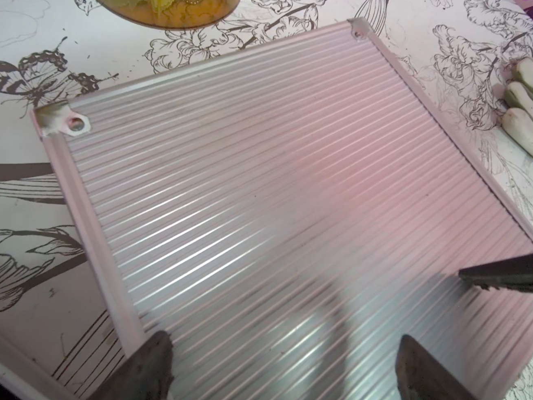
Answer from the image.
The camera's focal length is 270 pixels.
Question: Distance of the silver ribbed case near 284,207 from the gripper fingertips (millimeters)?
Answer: Around 55 mm, I'd say.

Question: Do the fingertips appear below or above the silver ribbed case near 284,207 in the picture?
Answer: The fingertips appear below the silver ribbed case near 284,207 in the picture.

